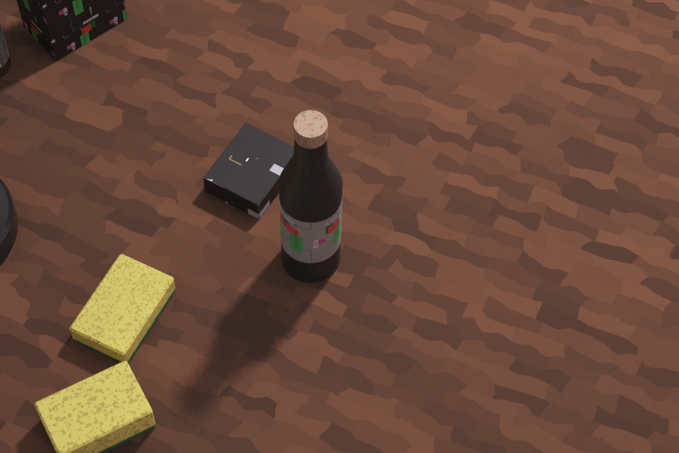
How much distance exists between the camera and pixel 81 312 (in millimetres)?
1343

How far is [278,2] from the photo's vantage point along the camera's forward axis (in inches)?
62.68

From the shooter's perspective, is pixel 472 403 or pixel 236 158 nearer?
pixel 472 403

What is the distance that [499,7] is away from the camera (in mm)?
1594

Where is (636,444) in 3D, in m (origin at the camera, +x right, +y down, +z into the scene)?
(0.282, 0.206, 1.309)

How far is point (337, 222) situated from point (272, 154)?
0.154 meters

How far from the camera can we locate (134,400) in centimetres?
128.3

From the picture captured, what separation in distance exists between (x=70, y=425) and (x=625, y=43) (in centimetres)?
75.5

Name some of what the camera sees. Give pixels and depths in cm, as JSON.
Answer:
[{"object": "box", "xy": [249, 170], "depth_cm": 143.3}]

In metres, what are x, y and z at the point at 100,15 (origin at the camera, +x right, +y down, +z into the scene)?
(-0.267, -0.234, 1.537)

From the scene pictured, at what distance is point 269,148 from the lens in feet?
4.754

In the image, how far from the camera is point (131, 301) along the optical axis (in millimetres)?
1351

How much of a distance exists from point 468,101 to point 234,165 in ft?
0.905

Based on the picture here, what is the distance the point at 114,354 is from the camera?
4.368 feet

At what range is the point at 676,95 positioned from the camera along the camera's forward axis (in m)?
1.530

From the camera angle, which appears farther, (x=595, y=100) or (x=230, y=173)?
(x=595, y=100)

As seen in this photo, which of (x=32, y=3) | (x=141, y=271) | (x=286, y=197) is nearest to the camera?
(x=286, y=197)

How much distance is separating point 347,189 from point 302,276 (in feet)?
0.402
